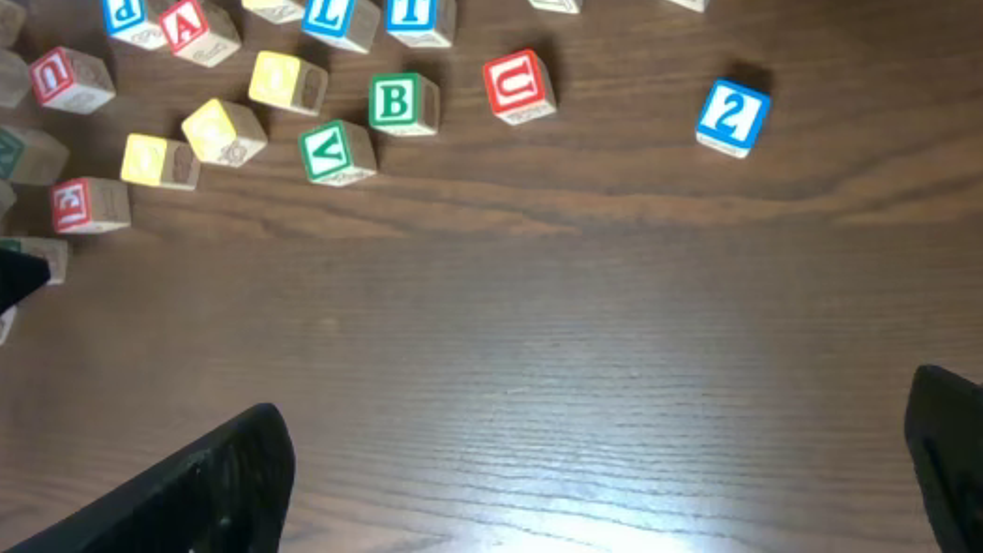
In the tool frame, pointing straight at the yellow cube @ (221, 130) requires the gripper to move down.
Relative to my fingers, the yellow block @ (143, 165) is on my left.
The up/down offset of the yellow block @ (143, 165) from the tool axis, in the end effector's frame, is 5.9 centimeters down.
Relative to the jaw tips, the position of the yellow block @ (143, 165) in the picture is higher.
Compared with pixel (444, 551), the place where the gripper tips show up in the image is higher.
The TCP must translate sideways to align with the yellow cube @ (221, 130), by 21.8 centimeters to the left.
